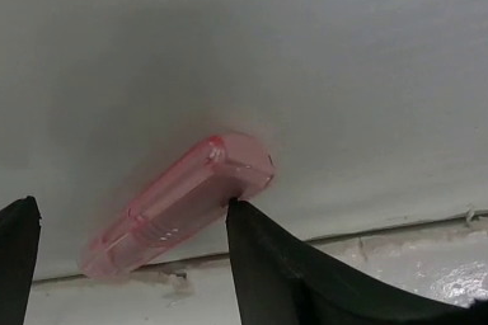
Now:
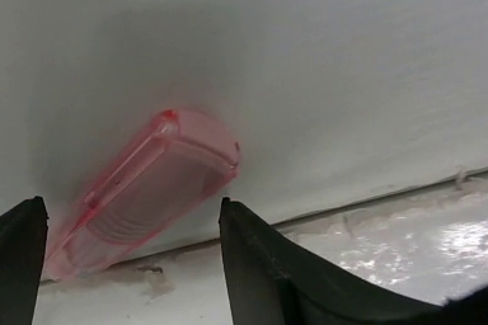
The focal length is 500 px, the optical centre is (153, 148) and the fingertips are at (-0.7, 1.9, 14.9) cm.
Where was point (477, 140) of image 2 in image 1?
[487, 182]
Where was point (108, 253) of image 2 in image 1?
[144, 256]
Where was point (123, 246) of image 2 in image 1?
[157, 251]
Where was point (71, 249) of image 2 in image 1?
[116, 252]
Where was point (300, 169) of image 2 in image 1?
[324, 191]
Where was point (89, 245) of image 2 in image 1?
[132, 250]
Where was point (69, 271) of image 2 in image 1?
[109, 270]
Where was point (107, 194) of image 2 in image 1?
[153, 206]
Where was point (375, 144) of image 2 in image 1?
[395, 175]
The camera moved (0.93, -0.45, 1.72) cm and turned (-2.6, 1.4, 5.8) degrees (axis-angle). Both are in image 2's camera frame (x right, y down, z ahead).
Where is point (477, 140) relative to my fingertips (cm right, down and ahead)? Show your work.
Same point in image 1: (487, 182)
Lens distortion: small
Corrected for the turn = (487, 182) rotated by (2.6, -1.4, -5.8) degrees = (470, 126)
Shift in y = 126 − 140 = -14 px
Pixels from centre = 126 − 148 = -22 px
Depth = (focal length × move down − pixels from centre × move ahead) ÷ shift = (500 × (-0.45) − (-22) × 1.72) ÷ (-14) = (-225 − (-37.84)) ÷ (-14) = -187.16 ÷ (-14) = 13.4 cm
Right of the camera = (x − centre x) × depth ÷ focal length = (477 − 153) × 13.4 ÷ 500 = 8.7 cm
Down from the camera = (y − centre y) × depth ÷ focal length = (140 − 148) × 13.4 ÷ 500 = -0.2 cm
Offset = (right, down, depth) − fingertips = (8.7, -0.2, 13.4) − (-0.7, 1.9, 14.9) = (9.4, -2.1, -1.5) cm
Between the fingers? no
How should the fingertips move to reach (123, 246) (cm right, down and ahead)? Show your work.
Same point in image 1: (157, 251)
Lens distortion: small
Corrected for the turn = (157, 251) rotated by (2.6, -1.4, -5.8) degrees = (154, 227)
Shift in x = 154 − 123 = 31 px
Pixels from centre = 154 − 153 = 1 px
Depth = (focal length × move right − pixels from centre × move ahead) ÷ shift = (500 × 0.93 − 1 × 1.72) ÷ 31 = (465 − 1.72) ÷ 31 = 463.28 ÷ 31 = 14.9 cm
Right of the camera = (x − centre x) × depth ÷ focal length = (123 − 153) × 14.9 ÷ 500 = -0.9 cm
Down from the camera = (y − centre y) × depth ÷ focal length = (246 − 148) × 14.9 ÷ 500 = 2.9 cm
Offset = (right, down, depth) − fingertips = (-0.9, 2.9, 14.9) − (-0.7, 1.9, 14.9) = (-0.2, 1.0, 0.0) cm
Between the fingers? yes
